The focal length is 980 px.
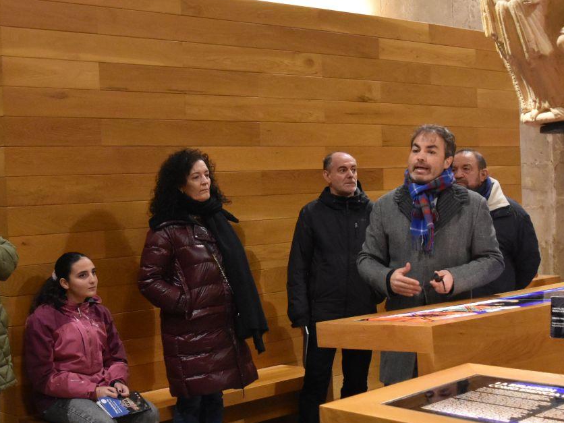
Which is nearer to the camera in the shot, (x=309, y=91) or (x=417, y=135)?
(x=417, y=135)

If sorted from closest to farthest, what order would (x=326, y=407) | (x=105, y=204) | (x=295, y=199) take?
(x=326, y=407) → (x=105, y=204) → (x=295, y=199)

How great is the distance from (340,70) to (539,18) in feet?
10.7

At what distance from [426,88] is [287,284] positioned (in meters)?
2.14

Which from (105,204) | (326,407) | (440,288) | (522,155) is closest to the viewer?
(326,407)

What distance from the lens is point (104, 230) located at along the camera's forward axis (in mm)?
4653

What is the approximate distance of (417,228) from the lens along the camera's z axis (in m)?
3.95

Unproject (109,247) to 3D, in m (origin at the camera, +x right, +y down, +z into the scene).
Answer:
(-0.83, 0.18, 4.68)

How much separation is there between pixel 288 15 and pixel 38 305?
2.32 metres

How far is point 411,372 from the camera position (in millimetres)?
3777

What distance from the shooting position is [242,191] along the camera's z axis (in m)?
5.30

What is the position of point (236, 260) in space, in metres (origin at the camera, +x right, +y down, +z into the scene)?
(-0.21, 0.22, 4.47)

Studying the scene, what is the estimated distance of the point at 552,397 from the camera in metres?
2.22

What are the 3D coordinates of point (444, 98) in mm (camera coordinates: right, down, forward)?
(1049, -731, 6539)

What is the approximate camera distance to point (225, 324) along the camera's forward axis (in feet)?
14.5

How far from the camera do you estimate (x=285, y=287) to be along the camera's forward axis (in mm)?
5541

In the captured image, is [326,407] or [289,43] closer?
[326,407]

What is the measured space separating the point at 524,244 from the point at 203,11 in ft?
6.50

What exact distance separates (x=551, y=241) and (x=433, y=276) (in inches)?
178

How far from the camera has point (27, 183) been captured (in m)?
4.35

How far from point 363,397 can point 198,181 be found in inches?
92.5

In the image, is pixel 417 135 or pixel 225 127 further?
pixel 225 127

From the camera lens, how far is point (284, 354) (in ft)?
18.0
